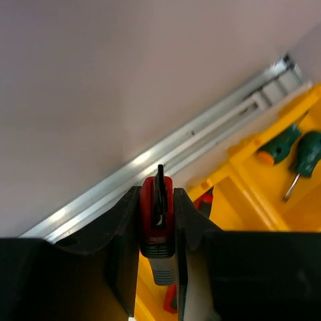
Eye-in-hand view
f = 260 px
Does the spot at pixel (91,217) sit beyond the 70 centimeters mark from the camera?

Nope

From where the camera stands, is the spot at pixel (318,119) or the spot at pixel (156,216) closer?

The spot at pixel (156,216)

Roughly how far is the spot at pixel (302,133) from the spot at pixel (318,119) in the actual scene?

2.6 centimeters

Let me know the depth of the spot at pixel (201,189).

24.8 centimeters

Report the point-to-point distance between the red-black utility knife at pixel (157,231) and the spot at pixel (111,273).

4.2 centimeters

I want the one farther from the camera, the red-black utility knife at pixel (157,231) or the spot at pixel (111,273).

The red-black utility knife at pixel (157,231)

